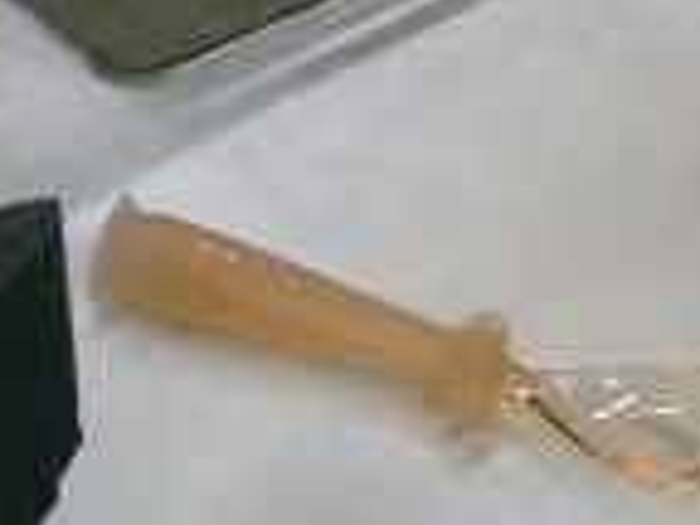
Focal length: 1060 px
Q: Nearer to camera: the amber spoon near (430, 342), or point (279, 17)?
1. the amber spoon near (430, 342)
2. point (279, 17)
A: 1
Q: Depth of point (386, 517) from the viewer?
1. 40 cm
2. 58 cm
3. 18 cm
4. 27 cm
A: 3
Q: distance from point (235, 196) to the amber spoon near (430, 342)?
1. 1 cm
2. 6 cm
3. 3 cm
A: 2
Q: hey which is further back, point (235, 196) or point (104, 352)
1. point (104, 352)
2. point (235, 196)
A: 2
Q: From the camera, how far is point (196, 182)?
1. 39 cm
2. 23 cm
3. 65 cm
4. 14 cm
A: 2
